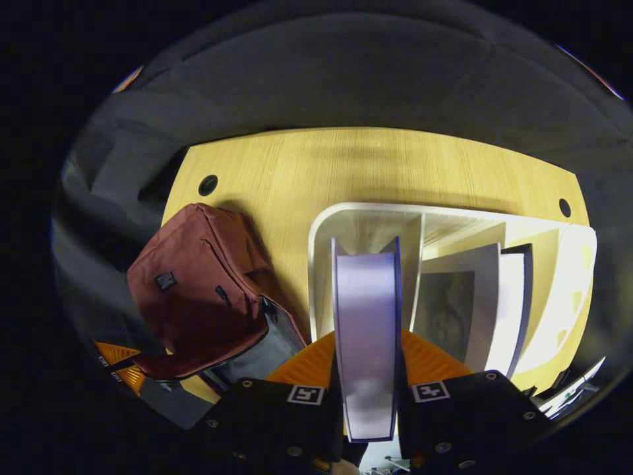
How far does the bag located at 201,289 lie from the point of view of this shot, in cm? 27.1 centimetres
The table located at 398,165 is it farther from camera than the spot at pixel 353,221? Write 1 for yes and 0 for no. 1
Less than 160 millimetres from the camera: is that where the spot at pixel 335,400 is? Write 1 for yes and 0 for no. 1
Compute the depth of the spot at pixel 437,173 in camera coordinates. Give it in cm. 32.5 centimetres
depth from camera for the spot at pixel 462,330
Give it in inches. 4.3 inches
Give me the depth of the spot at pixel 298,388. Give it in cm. 6.7 centimetres
